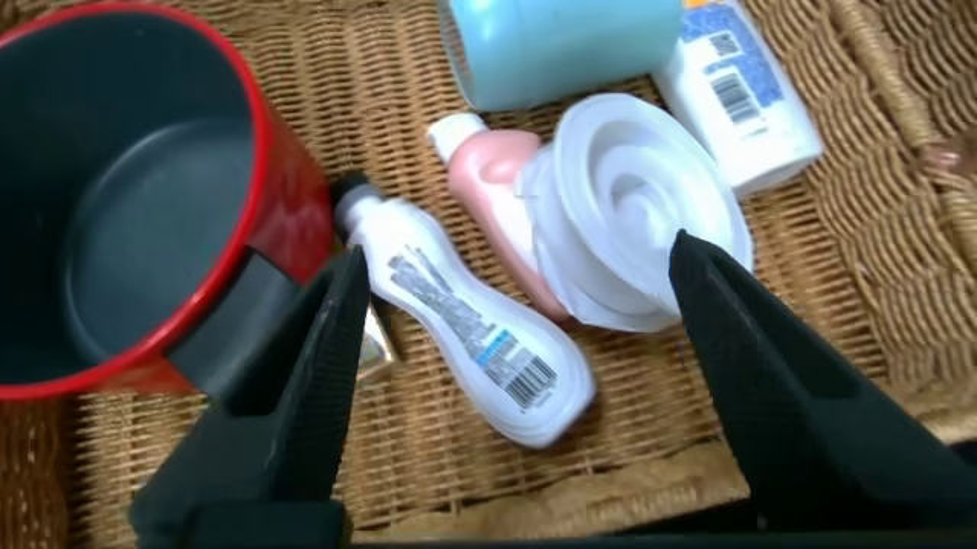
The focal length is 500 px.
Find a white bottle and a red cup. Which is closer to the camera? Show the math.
White bottle: pixel (516, 360), depth ≈ 20.0 cm
Red cup: pixel (168, 215), depth ≈ 23.1 cm
Comparison: 20.0 < 23.1
Closer: white bottle
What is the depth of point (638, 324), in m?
0.199
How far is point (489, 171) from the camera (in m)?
0.228
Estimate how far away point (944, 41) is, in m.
0.257
